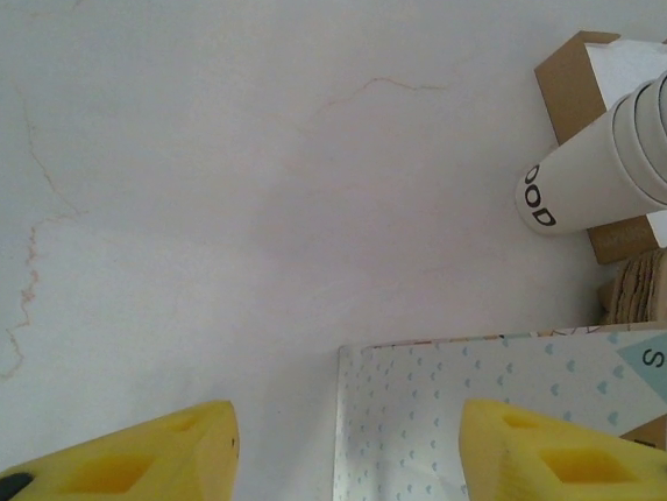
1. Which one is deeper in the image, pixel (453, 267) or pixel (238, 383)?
pixel (453, 267)
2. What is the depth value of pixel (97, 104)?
about 300 mm
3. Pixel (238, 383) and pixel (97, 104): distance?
about 203 mm
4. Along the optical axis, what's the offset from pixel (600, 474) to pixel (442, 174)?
about 312 mm
